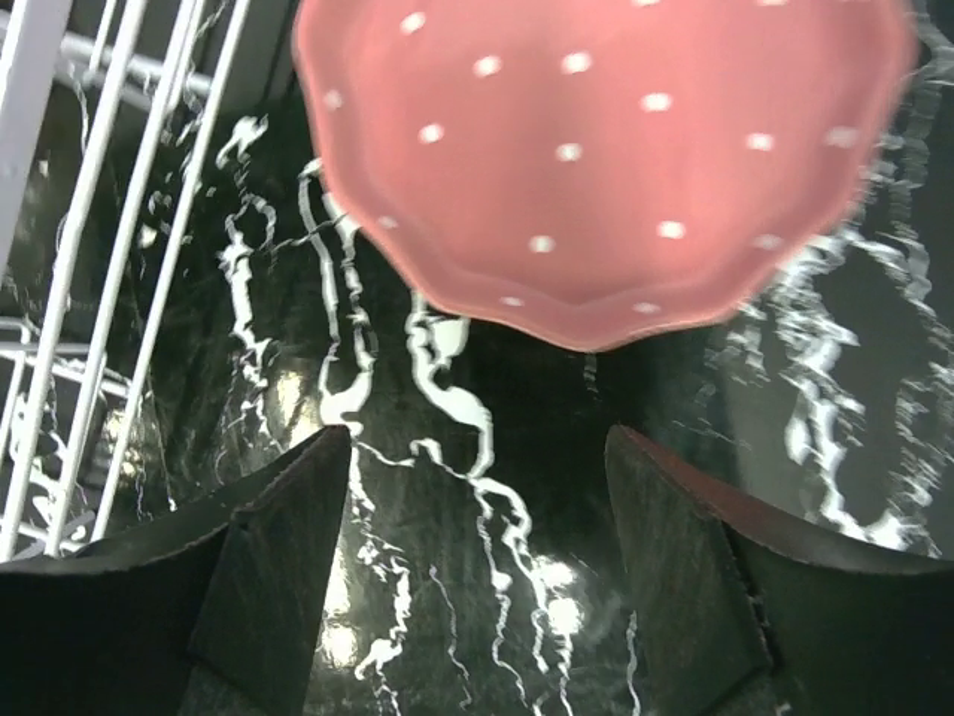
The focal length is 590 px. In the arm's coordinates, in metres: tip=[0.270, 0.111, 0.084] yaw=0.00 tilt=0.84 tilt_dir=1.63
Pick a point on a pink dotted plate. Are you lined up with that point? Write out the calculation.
Pink dotted plate: at (596, 149)
Going straight down, the gripper lands at: (493, 408)
Offset right in the picture: about 0.038 m
Offset up in the picture: about 0.093 m
Picture right, in the arm's axes = (cos(yaw), sin(yaw)) = (cos(0.00), sin(0.00)) = (1.000, 0.000)
Picture up, in the arm's axes = (-sin(yaw), cos(yaw)) = (0.000, 1.000)
Move = offset right * picture right + offset up * picture up = 0.038 * (1.000, 0.000) + 0.093 * (0.000, 1.000) = (0.038, 0.093) m
Target = tip + move = (0.270, 0.111) + (0.038, 0.093) = (0.308, 0.204) m
Distance to move = sqrt(0.038^2 + 0.093^2) = 0.100 m
Lined up (within 0.02 m)? 0.100 >= 0.02, so no
